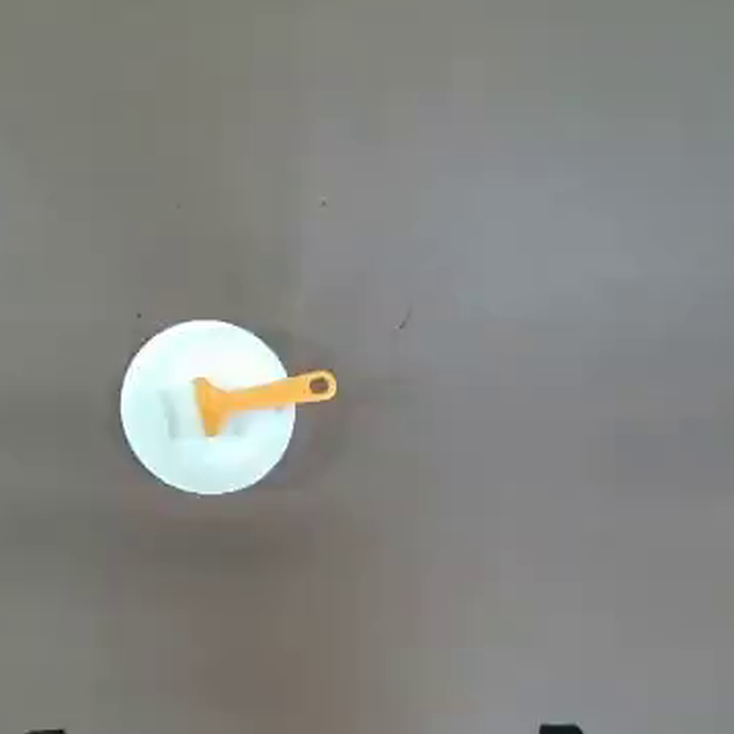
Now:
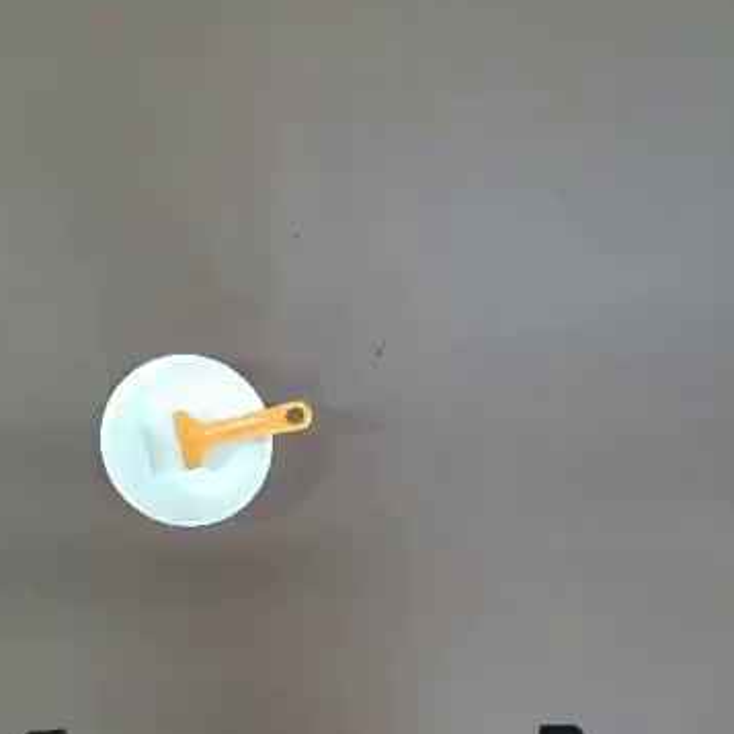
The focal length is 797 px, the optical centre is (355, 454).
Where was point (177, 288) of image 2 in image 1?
[201, 253]
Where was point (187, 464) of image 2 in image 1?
[207, 431]
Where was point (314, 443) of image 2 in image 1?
[337, 414]
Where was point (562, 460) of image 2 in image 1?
[584, 439]
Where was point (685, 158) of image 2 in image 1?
[721, 138]
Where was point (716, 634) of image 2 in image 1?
[730, 618]
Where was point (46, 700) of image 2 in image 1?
[56, 665]
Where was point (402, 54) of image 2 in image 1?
[439, 20]
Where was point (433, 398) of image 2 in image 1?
[457, 373]
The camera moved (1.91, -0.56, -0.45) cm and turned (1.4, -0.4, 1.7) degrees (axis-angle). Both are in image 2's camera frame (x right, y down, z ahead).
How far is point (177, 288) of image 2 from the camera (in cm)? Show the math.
Match in image 1: (201, 253)
Lens distortion: small
Corrected for the turn = (201, 253) rotated by (-1.4, 0.4, -1.7) degrees = (202, 278)
Shift in x = 202 - 177 = 25 px
Pixels from centre = 202 - 355 = -153 px
Depth = (focal length * move right - pixels from centre * move ahead) / shift = (797 * 1.91 - (-153) * (-0.45)) / 25 = (1522.27 - 68.85) / 25 = 1453.42 / 25 = 58.1 cm
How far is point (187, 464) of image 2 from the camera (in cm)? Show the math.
Match in image 1: (207, 431)
Lens distortion: small
Corrected for the turn = (207, 431) rotated by (-1.4, 0.4, -1.7) degrees = (212, 455)
Shift in x = 212 - 187 = 25 px
Pixels from centre = 212 - 355 = -143 px
Depth = (focal length * move right - pixels from centre * move ahead) / shift = (797 * 1.91 - (-143) * (-0.45)) / 25 = (1522.27 - 64.35) / 25 = 1457.92 / 25 = 58.3 cm
